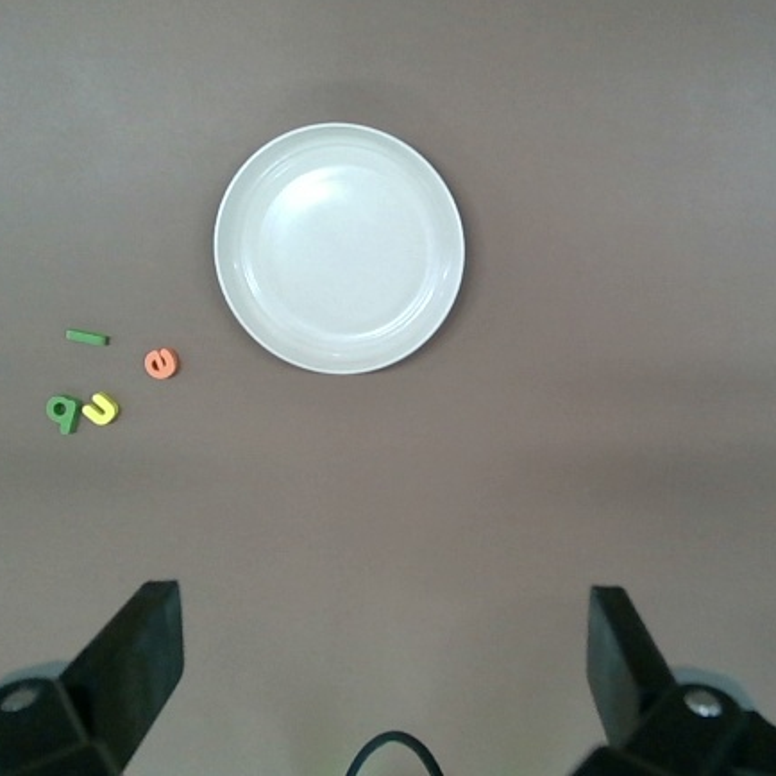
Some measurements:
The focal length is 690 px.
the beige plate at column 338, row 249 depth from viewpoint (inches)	22.4
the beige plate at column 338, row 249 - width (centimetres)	20.0
